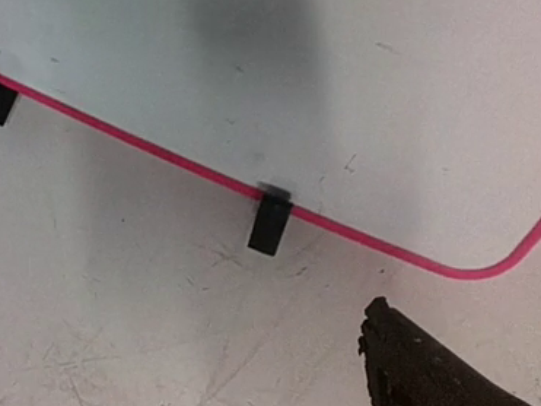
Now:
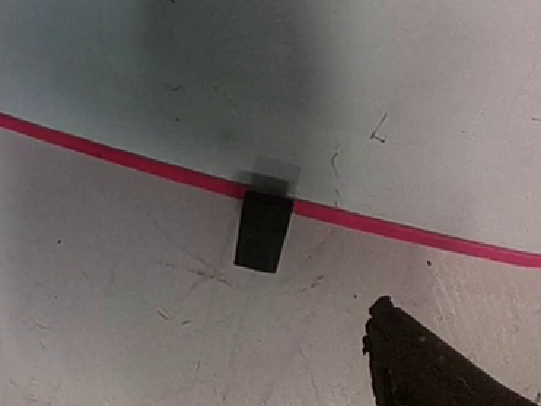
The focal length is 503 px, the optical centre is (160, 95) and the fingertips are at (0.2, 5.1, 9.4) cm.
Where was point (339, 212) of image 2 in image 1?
[321, 218]
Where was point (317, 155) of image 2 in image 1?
[310, 176]
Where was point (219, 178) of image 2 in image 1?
[247, 184]
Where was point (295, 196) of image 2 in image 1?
[293, 202]
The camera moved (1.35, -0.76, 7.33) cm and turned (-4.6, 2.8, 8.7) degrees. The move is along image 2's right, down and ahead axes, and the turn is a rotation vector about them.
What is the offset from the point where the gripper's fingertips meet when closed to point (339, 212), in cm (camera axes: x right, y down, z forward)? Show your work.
Same point in image 1: (321, 218)
Lens distortion: noticeable, but triangulation still works here
With the camera's turn undone = (321, 218) rotated by (4.6, -2.8, -8.7) degrees = (305, 152)
Disparity in y = 152 − 212 = -60 px
Pixels from centre = 152 − 95 = 57 px
Depth = (focal length × move down − pixels from centre × move ahead) / disparity = (503 × (-0.76) − 57 × 7.33) / (-60) = (-382.28 − 417.81) / (-60) = -800.09 / (-60) = 13.3 cm
Right of the camera ≈ 5.0 cm
Down from the camera ≈ 3.3 cm
Offset = (right, down, depth) − fingertips = (5.0, 3.3, 13.3) − (0.2, 5.1, 9.4) = (4.8, -1.8, 3.9) cm
Is that point where the fingertips would close? no
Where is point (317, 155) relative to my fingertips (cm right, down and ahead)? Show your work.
Same point in image 1: (310, 176)
Lens distortion: small
With the camera's turn undone = (310, 176) rotated by (4.6, -2.8, -8.7) degrees = (290, 113)
Disparity in y = 113 − 155 = -42 px
Pixels from centre = 113 − 95 = 18 px
Depth = (focal length × move down − pixels from centre × move ahead) / disparity = (503 × (-0.76) − 18 × 7.33) / (-42) = (-382.28 − 131.94) / (-42) = -514.22 / (-42) = 12.2 cm
Right of the camera = (x − centre x) × depth / focal length = (317 − 160) × 12.2 / 503 = 3.8 cm
Down from the camera = (y − centre y) × depth / focal length = (155 − 95) × 12.2 / 503 = 1.5 cm
Offset = (right, down, depth) − fingertips = (3.8, 1.5, 12.2) − (0.2, 5.1, 9.4) = (3.6, -3.6, 2.8) cm
Is that point where the fingertips would close? no
